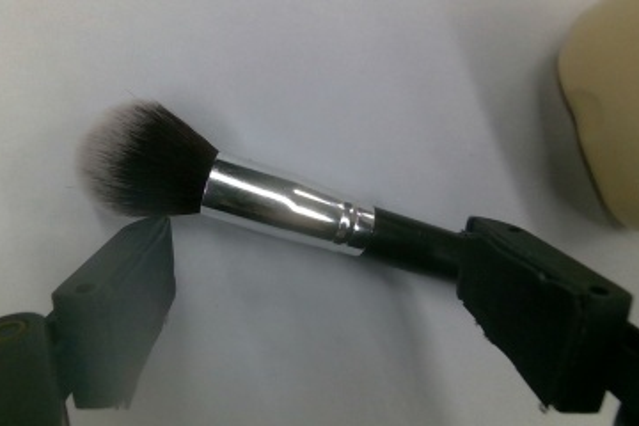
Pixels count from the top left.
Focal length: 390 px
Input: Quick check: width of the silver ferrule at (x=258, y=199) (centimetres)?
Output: 1.7 centimetres.
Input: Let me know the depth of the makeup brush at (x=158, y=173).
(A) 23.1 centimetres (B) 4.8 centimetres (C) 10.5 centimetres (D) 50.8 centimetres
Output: (C)
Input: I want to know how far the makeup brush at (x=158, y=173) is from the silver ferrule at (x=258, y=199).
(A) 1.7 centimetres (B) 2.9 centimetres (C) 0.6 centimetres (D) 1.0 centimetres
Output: (B)
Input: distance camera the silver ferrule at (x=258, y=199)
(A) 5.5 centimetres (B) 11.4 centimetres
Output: (B)
